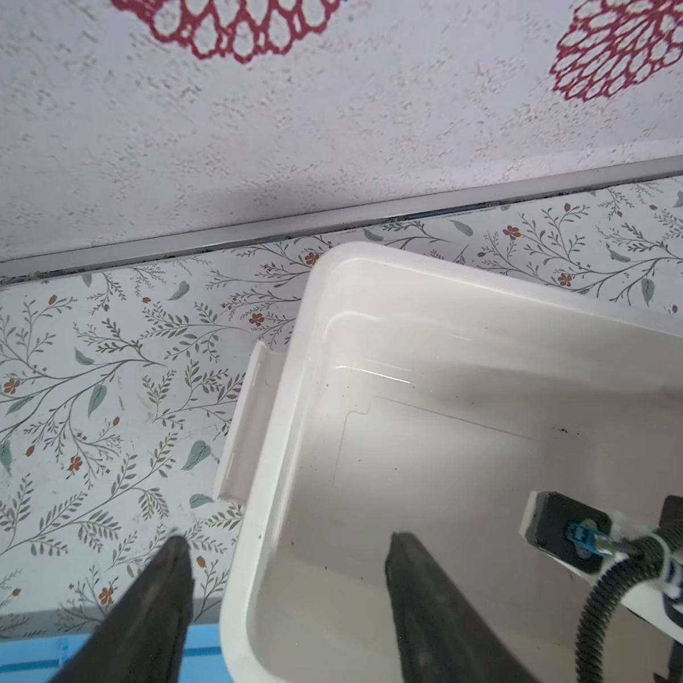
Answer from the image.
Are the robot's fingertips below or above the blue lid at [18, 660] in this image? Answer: above
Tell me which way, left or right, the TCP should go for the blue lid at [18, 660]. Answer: left
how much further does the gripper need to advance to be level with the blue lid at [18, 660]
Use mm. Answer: 113
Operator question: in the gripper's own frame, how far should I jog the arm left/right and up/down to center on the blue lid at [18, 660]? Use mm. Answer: left 227; down 280
